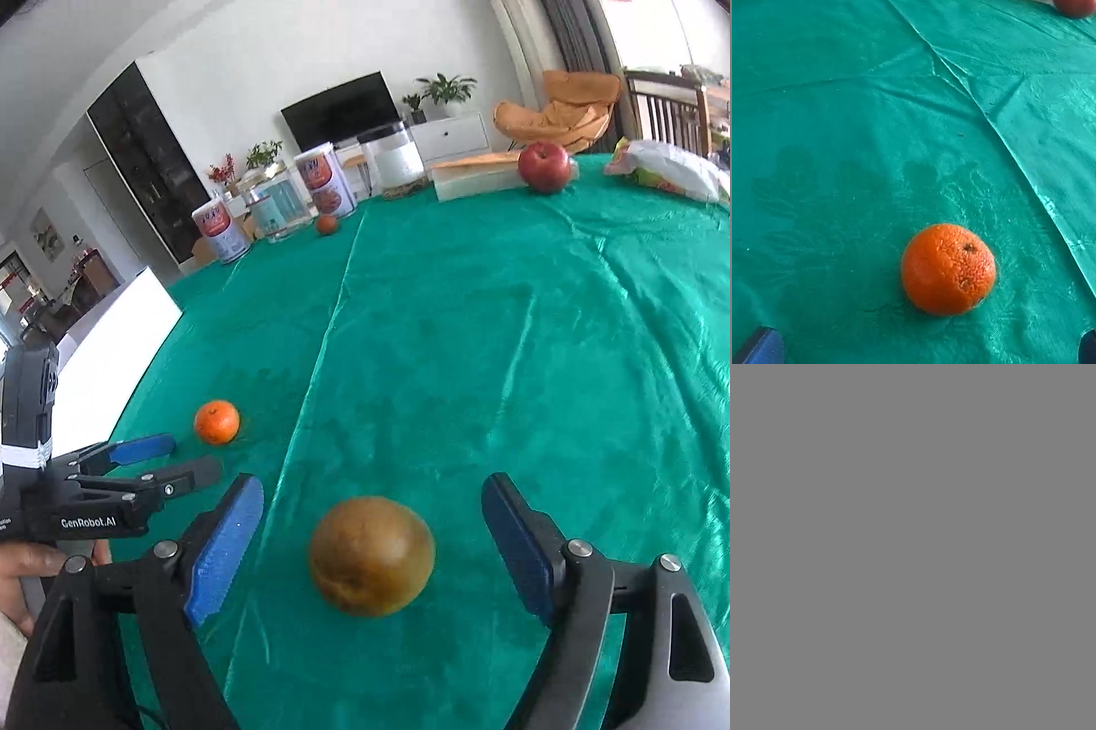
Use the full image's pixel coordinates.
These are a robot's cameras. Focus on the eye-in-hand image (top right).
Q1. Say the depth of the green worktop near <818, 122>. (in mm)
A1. ~187 millimeters

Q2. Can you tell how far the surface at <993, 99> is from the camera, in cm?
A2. ~22.9 centimeters

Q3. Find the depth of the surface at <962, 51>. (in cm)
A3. ~27.0 centimeters

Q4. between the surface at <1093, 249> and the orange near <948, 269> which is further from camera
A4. the surface at <1093, 249>

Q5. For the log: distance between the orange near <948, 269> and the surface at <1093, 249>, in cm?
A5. ~9.0 centimeters

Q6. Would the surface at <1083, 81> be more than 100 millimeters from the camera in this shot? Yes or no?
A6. yes

